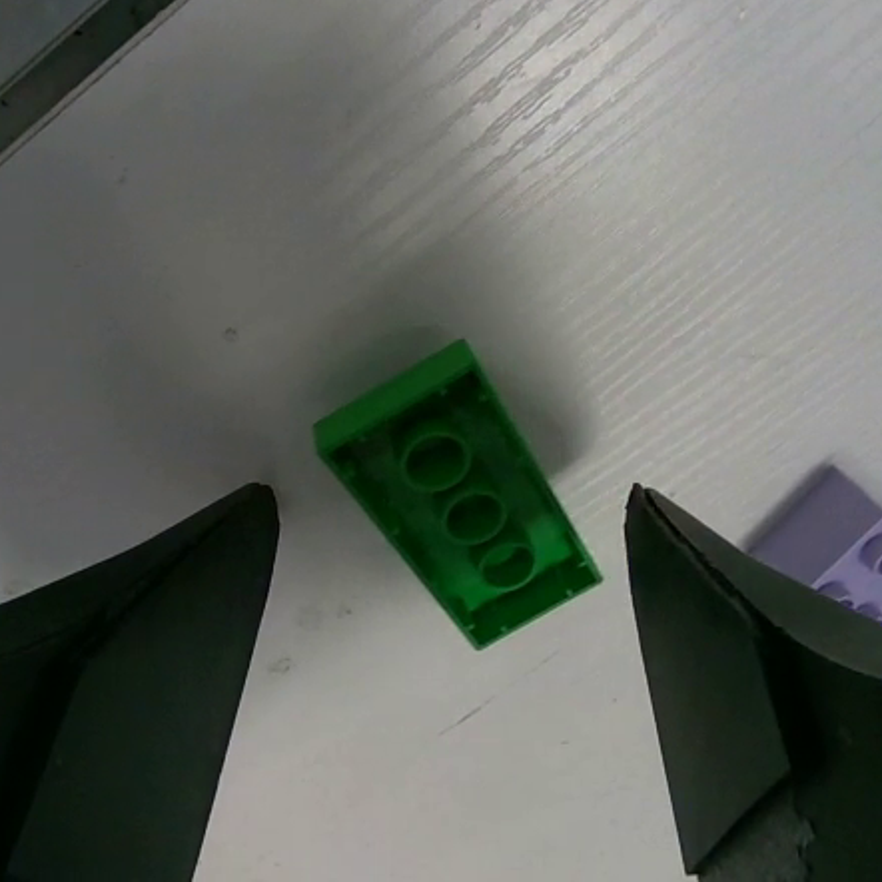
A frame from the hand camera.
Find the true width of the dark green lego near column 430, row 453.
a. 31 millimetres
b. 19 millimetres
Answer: a
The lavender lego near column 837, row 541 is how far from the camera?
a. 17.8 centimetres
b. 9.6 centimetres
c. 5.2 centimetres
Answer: a
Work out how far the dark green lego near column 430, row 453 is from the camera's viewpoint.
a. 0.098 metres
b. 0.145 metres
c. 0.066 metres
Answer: b
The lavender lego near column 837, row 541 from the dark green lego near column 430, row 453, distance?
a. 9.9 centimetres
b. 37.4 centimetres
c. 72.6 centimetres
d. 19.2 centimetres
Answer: a
